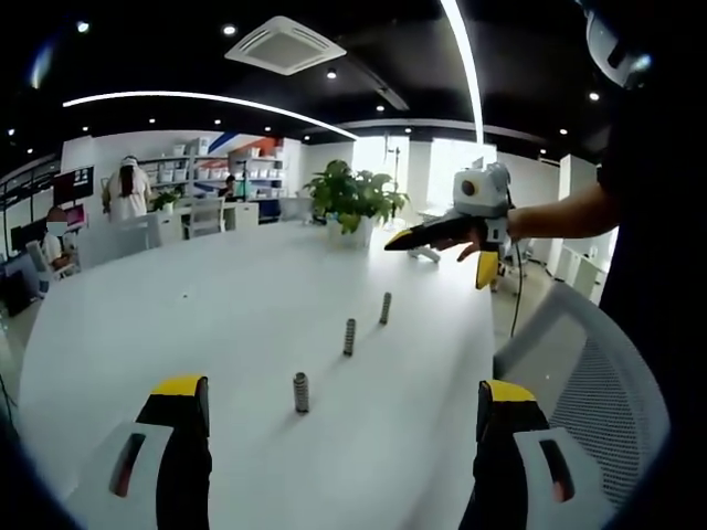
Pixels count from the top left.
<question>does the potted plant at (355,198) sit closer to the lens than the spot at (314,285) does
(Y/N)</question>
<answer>N</answer>
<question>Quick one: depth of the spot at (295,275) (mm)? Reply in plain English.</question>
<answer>The estimated depth of the spot at (295,275) from the camera is 597 mm.</answer>
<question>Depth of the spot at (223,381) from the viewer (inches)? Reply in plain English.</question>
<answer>The range from the camera to the spot at (223,381) is 9.6 in.</answer>
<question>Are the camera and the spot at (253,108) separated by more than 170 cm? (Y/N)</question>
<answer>Y</answer>
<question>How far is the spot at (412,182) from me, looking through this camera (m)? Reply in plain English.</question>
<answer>The spot at (412,182) lies at roughly 5.032 m from the camera.</answer>
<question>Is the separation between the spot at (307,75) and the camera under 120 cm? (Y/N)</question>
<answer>N</answer>
